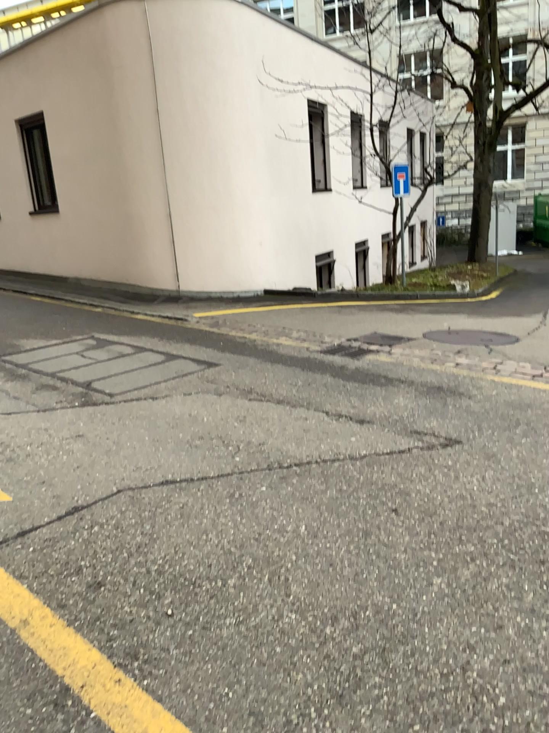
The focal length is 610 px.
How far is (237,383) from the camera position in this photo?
16.2 ft

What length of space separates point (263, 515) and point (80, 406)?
2.17 m

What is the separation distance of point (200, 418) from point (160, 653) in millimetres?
2237

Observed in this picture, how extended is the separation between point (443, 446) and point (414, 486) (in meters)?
0.57

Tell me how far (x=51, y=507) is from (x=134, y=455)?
667 mm

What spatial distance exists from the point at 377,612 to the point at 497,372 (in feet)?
10.5

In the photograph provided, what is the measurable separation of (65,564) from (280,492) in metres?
1.10

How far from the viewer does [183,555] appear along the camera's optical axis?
2.64 meters

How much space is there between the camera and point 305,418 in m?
4.19

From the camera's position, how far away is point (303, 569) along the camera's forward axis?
99.0 inches

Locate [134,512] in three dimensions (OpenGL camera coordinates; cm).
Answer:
(-69, -76, -303)

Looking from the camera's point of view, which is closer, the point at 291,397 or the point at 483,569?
the point at 483,569

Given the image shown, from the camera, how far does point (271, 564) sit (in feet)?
8.40

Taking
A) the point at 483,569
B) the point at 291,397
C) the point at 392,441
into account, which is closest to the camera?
the point at 483,569

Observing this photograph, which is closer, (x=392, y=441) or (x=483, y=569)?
(x=483, y=569)

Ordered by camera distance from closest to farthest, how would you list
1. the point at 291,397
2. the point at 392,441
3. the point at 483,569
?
the point at 483,569 → the point at 392,441 → the point at 291,397

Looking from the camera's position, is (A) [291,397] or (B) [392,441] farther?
(A) [291,397]

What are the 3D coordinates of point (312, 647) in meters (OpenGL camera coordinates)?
(0.13, -0.98, -2.08)

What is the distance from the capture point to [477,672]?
1943 millimetres

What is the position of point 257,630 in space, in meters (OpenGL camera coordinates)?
(-0.06, -0.96, -2.17)

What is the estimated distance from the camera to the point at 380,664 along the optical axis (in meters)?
1.99

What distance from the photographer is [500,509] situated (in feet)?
9.61

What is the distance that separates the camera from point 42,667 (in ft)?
6.65
